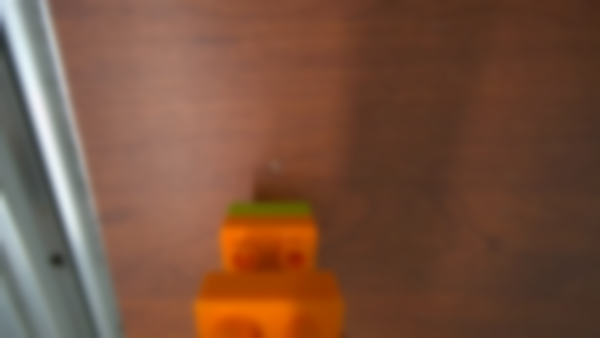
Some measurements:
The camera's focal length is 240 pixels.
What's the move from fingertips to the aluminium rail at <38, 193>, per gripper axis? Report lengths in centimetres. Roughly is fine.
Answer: 12 cm to the left, 3 cm up and 4 cm forward in the hand's frame.
